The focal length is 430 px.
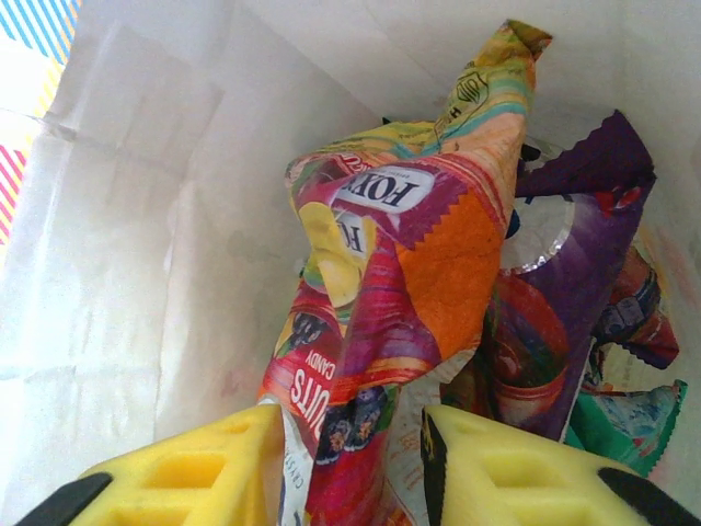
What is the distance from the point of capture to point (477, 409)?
123mm

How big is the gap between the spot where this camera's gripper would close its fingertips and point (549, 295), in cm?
6.0

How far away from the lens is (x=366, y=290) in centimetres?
7.9

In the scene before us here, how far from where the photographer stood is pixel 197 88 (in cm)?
14.8

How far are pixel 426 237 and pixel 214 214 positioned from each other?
0.385 feet

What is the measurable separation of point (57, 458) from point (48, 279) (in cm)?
5.3

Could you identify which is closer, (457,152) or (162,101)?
(457,152)

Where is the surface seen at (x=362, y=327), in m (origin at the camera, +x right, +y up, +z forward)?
(0.003, -0.011, 0.078)

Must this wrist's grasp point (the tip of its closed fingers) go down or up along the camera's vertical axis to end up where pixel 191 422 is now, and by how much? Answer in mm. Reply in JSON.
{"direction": "down", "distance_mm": 26}

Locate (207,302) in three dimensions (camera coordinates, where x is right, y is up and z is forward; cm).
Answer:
(-5.6, -1.6, 17.5)

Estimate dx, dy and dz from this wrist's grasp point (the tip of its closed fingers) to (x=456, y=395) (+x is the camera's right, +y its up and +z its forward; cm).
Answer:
(3.1, -0.3, 3.3)

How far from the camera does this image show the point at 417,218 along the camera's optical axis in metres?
0.08

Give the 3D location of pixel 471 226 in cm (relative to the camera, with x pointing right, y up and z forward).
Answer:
(2.5, 0.7, 8.4)

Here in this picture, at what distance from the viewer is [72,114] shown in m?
0.13

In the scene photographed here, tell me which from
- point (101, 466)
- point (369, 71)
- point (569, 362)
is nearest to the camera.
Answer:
point (101, 466)

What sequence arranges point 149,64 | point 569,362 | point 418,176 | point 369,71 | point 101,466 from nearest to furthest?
1. point 101,466
2. point 418,176
3. point 569,362
4. point 149,64
5. point 369,71

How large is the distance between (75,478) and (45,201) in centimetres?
8.4

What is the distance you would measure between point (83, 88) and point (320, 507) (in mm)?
131

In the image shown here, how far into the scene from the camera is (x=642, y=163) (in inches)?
4.35

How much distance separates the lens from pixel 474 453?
6.8cm

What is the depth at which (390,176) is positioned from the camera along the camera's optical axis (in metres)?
0.09

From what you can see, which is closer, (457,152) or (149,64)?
(457,152)

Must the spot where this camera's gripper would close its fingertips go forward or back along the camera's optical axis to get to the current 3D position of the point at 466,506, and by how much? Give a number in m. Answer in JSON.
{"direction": "back", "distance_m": 0.032}

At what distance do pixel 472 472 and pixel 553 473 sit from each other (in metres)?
0.01

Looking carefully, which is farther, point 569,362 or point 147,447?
point 569,362

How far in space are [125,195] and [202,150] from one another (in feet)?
0.11

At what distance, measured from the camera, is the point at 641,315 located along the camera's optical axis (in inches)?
6.69
